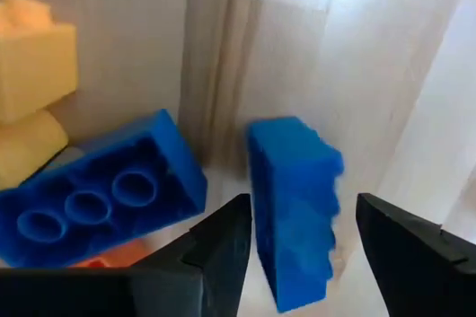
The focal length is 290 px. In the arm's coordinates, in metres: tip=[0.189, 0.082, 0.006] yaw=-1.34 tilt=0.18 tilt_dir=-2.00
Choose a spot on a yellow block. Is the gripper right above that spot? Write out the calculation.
Yellow block: at (30, 60)
Spot straight below the gripper: (309, 206)
Error right in the image ~ -0.074 m
Error up in the image ~ 0.054 m
Image right, in the arm's axes = (cos(yaw), sin(yaw)) = (cos(-1.34), sin(-1.34)) = (0.229, -0.973)
Image up, in the arm's axes = (-sin(yaw), cos(yaw)) = (0.973, 0.229)
Move = error right * image right + error up * image up = -0.074 * (0.229, -0.973) + 0.054 * (0.973, 0.229) = (0.036, 0.084) m
New position = tip + move = (0.189, 0.082) + (0.036, 0.084) = (0.225, 0.166) m
Length of the move = sqrt(0.036**2 + 0.084**2) = 0.091 m
Lined up (within 0.02 m)? 0.091 >= 0.02, so no
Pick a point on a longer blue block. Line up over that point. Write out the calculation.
Longer blue block: at (96, 205)
Spot straight below the gripper: (309, 206)
Error right in the image ~ -0.066 m
Error up in the image ~ 0.015 m
Image right, in the arm's axes = (cos(yaw), sin(yaw)) = (cos(-1.34), sin(-1.34)) = (0.229, -0.973)
Image up, in the arm's axes = (-sin(yaw), cos(yaw)) = (0.973, 0.229)
Move = error right * image right + error up * image up = -0.066 * (0.229, -0.973) + 0.015 * (0.973, 0.229) = (-0.001, 0.068) m
New position = tip + move = (0.189, 0.082) + (-0.001, 0.068) = (0.188, 0.150) m
Length of the move = sqrt((-0.001)**2 + 0.068**2) = 0.068 m
Already lined up (within 0.02 m)? 0.068 >= 0.02, so no
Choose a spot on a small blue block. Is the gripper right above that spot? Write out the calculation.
Small blue block: at (295, 217)
Spot straight below the gripper: (309, 206)
Error right in the image ~ -0.009 m
Error up in the image ~ 0.009 m (as if seen from straight overhead; perspective puts the point's pixel below the landing spot)
Image right, in the arm's axes = (cos(yaw), sin(yaw)) = (cos(-1.34), sin(-1.34)) = (0.229, -0.973)
Image up, in the arm's axes = (-sin(yaw), cos(yaw)) = (0.973, 0.229)
Move = error right * image right + error up * image up = -0.009 * (0.229, -0.973) + 0.009 * (0.973, 0.229) = (0.007, 0.011) m
New position = tip + move = (0.189, 0.082) + (0.007, 0.011) = (0.196, 0.093) m
Length of the move = sqrt(0.007**2 + 0.011**2) = 0.013 m
Lined up (within 0.02 m)? 0.013 < 0.02, so yes
